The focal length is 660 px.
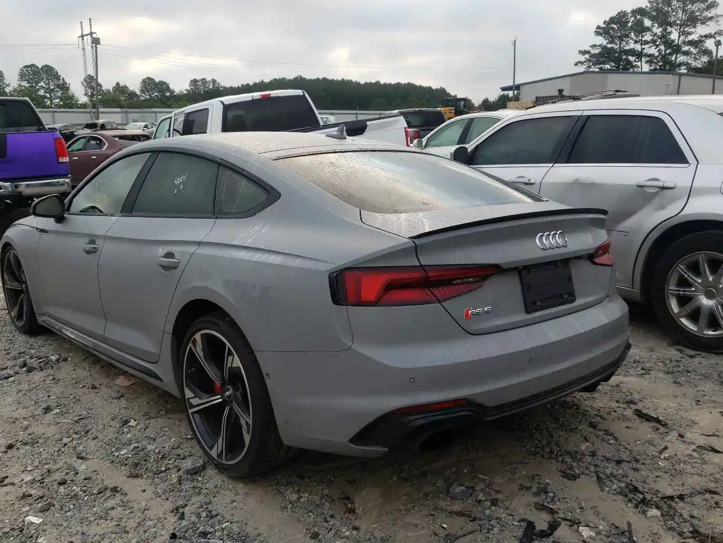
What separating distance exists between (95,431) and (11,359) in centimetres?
156

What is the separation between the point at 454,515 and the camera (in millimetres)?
2699

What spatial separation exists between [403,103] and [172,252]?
77702 mm

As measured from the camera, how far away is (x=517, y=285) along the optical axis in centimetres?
264

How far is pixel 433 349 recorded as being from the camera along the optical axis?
241cm

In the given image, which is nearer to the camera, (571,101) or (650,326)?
(650,326)

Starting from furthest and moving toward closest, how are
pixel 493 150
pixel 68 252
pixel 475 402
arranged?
pixel 493 150 → pixel 68 252 → pixel 475 402

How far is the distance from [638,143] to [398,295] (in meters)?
3.27

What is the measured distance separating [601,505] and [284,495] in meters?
1.35

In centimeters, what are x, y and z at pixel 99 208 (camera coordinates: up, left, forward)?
(38, 162, 410)

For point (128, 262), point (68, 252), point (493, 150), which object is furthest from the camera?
point (493, 150)

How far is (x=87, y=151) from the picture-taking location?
13.9 m

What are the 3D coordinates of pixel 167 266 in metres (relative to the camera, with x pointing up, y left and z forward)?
(0.02, 0.94, 3.20)

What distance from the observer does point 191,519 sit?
2783 millimetres

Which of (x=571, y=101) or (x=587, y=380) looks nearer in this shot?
(x=587, y=380)

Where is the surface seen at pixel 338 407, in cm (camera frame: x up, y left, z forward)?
(-51, 9, 248)

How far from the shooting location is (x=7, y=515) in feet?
9.36

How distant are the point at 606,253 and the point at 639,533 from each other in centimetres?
126

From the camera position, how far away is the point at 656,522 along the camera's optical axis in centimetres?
261

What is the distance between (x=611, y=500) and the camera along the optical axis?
9.09ft

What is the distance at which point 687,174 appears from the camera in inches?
177

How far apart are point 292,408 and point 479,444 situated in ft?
3.65
